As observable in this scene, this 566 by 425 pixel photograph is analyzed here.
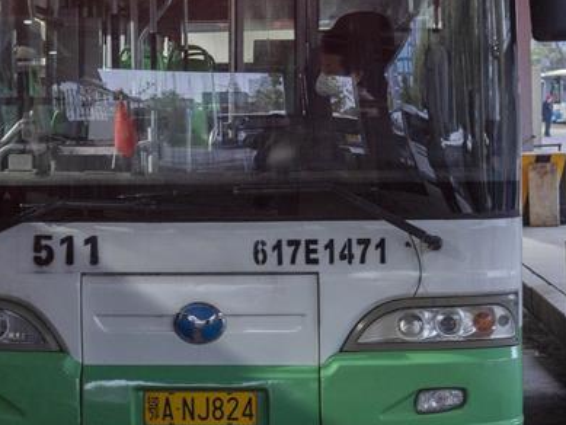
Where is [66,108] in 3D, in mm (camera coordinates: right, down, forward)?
(-866, -415, 5651)

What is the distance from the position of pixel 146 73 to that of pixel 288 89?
57 cm

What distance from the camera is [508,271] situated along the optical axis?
578cm

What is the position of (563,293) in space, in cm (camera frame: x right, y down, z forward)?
(217, 62, 1134)

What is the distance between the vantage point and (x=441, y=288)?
5.69m

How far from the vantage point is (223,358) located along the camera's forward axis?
5630 millimetres

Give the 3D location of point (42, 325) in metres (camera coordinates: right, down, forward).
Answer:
(-0.96, 0.45, 5.65)

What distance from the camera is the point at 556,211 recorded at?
17929 mm

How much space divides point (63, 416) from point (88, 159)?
3.37ft

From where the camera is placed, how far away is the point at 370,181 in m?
5.66

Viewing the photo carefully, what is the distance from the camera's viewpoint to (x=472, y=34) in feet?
18.7

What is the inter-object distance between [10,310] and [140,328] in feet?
1.73

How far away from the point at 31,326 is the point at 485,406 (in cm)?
183

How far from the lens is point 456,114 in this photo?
5696 mm

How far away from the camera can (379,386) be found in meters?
5.69

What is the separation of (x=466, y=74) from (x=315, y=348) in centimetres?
123

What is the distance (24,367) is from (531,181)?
42.2 feet

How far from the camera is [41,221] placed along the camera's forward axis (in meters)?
5.62
